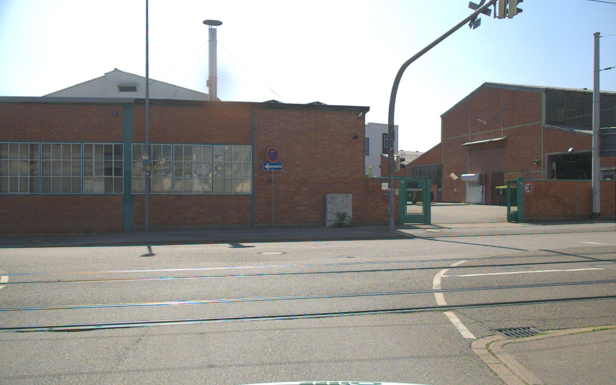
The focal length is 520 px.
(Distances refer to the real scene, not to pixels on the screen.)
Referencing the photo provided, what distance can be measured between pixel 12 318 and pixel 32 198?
16177 mm

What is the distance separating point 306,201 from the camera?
22.6 meters

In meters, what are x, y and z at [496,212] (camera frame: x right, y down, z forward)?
(10.48, 1.28, 29.55)

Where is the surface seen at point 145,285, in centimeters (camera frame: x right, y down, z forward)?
(-279, 153, 865)

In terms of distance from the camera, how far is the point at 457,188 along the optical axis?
43.0m

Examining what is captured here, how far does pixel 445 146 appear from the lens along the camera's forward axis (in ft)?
147

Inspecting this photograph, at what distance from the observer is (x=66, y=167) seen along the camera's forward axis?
21.2 metres

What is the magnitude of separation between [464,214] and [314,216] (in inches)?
418

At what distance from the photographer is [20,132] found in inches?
817

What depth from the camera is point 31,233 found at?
2078cm

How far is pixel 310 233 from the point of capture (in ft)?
65.8

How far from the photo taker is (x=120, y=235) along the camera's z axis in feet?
66.4

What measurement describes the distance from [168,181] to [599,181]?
2125cm

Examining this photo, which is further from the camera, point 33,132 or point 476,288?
point 33,132

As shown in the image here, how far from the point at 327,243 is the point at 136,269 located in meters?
7.61

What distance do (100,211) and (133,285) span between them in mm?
13626

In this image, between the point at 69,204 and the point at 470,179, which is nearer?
the point at 69,204

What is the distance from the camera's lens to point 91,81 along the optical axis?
1466 inches

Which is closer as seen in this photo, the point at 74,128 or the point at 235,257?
the point at 235,257

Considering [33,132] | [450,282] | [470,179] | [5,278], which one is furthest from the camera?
[470,179]

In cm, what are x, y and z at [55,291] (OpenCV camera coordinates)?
(-412, 156, 830)

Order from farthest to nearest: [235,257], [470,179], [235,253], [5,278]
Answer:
1. [470,179]
2. [235,253]
3. [235,257]
4. [5,278]

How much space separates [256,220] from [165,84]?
18814mm
